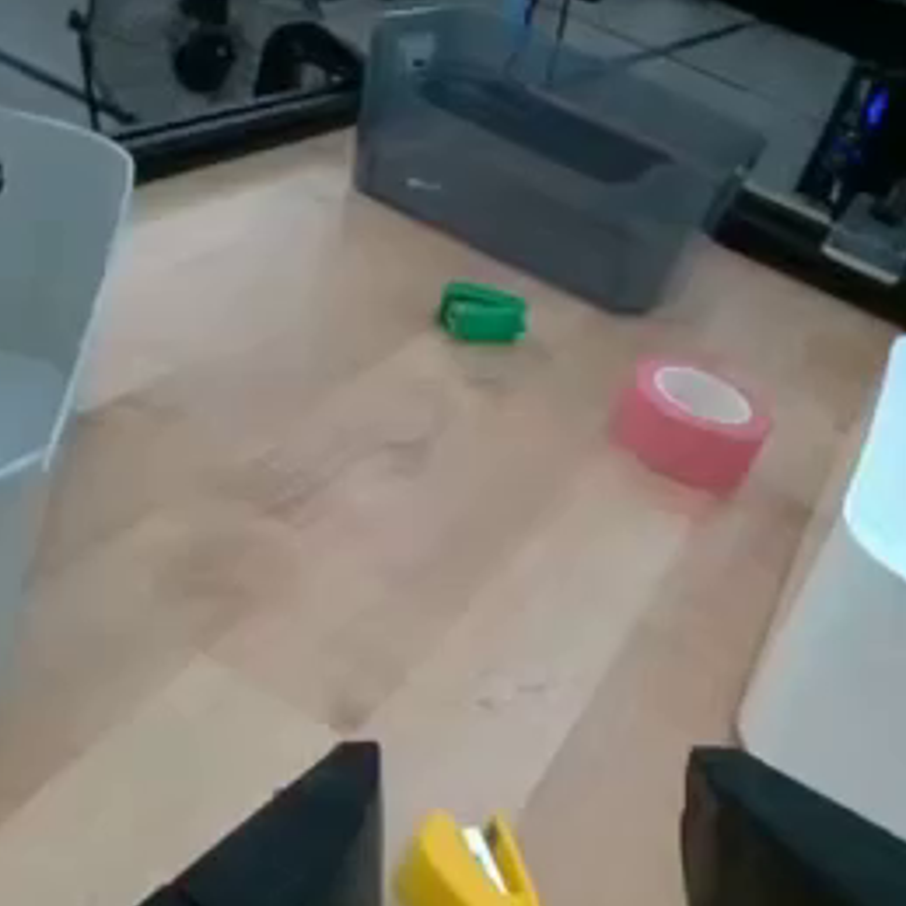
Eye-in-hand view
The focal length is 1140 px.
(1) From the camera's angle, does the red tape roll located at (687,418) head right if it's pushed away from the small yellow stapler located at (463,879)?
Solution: Yes
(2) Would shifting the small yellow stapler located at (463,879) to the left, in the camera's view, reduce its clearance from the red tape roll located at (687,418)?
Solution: No
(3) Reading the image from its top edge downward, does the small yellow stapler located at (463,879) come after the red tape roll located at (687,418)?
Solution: Yes
